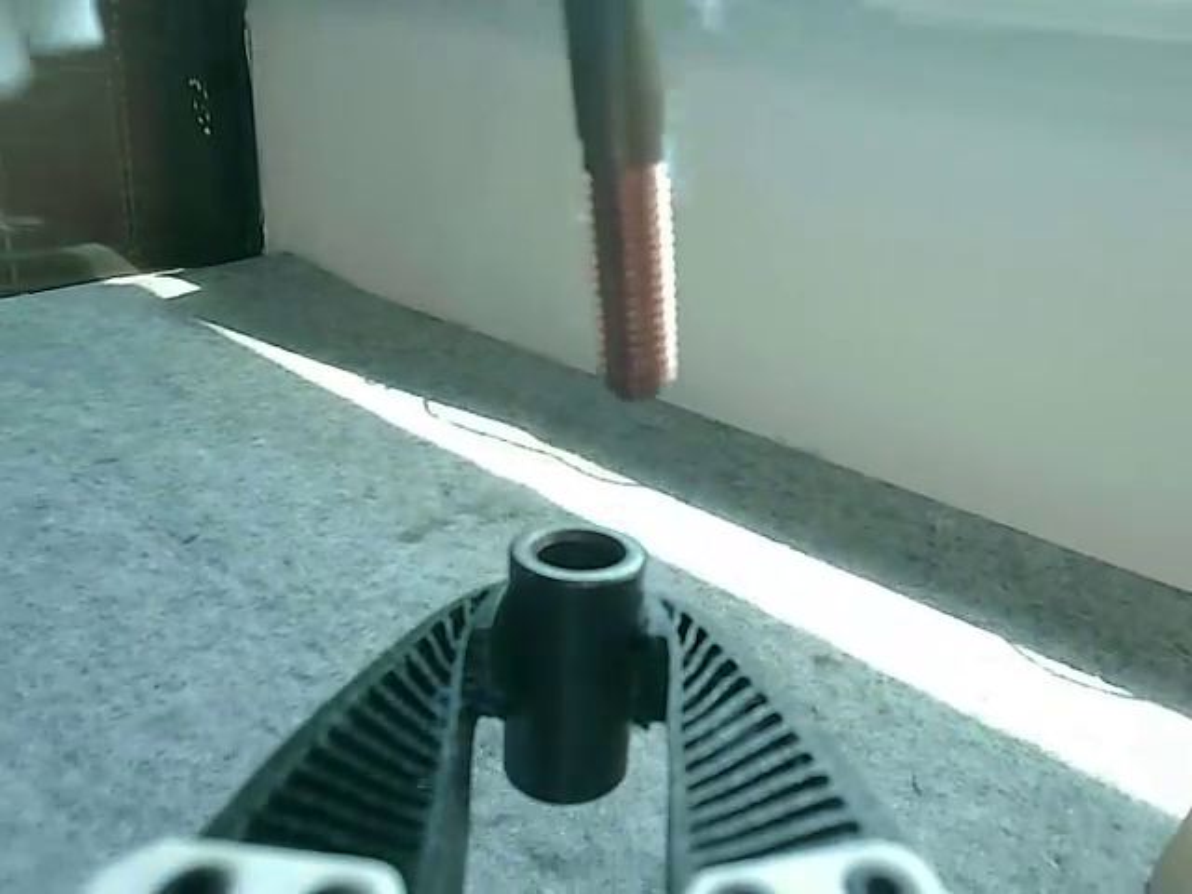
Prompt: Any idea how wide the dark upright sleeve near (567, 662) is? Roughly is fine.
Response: 0.02 metres

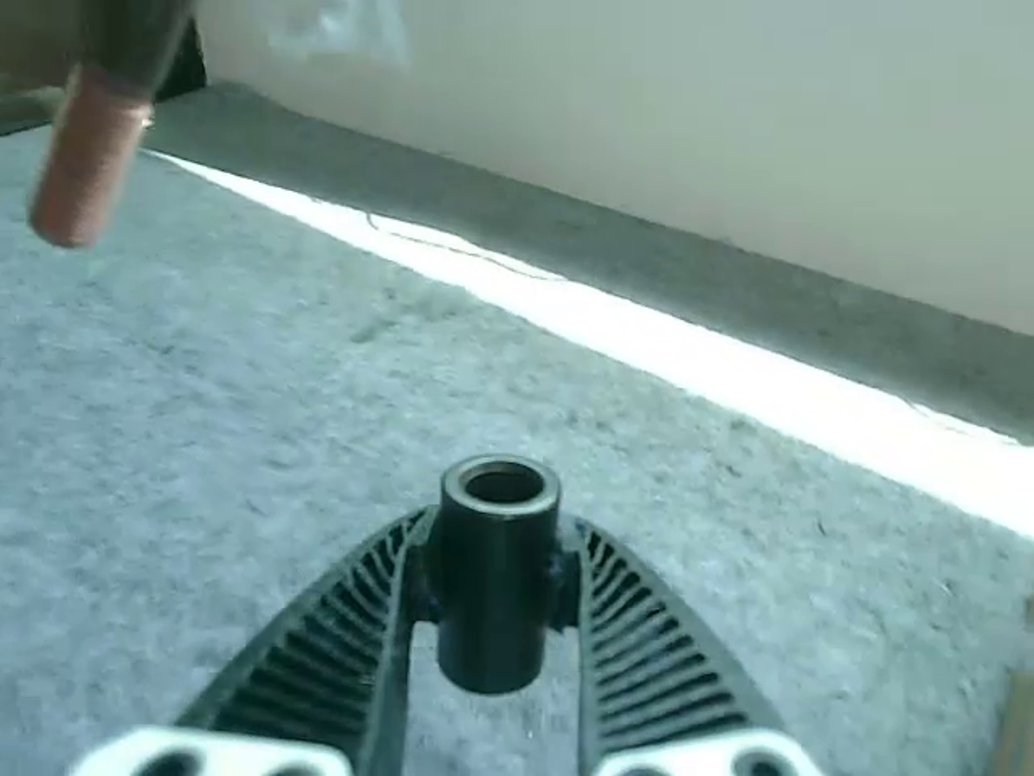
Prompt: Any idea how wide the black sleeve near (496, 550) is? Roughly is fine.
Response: 0.02 metres

